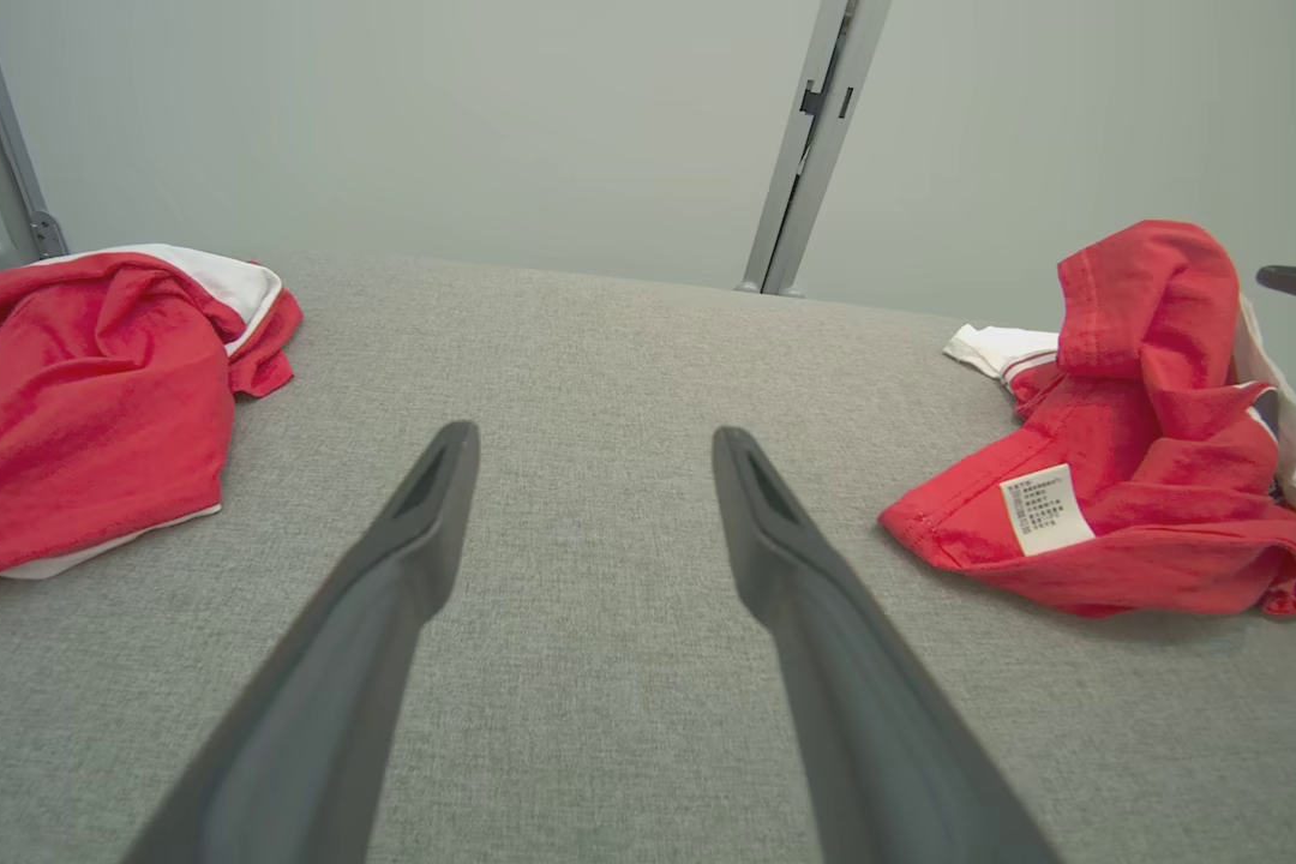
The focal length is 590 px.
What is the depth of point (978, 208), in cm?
77.2
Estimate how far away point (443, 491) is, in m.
0.087
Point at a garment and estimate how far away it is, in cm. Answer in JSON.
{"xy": [41, 376], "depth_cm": 21.3}
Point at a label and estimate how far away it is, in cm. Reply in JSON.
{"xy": [1049, 523], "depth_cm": 22.0}
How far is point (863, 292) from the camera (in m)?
0.844
